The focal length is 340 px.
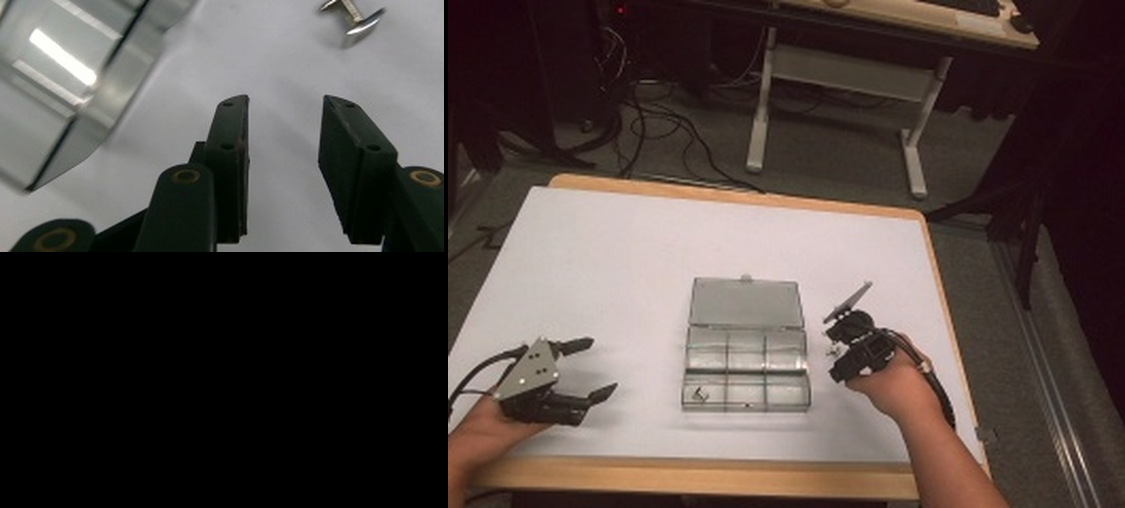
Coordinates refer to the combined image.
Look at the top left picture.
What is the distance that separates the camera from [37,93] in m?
0.145

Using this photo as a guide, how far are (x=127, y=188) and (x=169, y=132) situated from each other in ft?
0.102

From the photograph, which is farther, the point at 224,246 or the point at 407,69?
the point at 224,246

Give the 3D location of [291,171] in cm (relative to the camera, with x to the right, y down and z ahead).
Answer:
(3.0, 2.0, 14.3)

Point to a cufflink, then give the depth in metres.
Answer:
(350, 11), 0.127 metres

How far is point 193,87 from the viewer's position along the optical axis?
14.0cm

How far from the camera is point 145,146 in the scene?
146mm

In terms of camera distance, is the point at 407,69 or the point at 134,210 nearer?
the point at 407,69

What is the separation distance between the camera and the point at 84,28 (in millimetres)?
138

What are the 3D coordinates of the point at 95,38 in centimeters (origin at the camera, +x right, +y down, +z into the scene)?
(-5.0, -3.5, 13.9)

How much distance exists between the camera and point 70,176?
15.1 cm

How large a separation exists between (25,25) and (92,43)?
2.7cm

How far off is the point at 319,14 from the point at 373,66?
0.101ft

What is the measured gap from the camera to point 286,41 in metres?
0.134

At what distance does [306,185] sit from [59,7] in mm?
125

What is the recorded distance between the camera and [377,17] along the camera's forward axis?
0.410 feet

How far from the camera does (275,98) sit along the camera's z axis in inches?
5.45
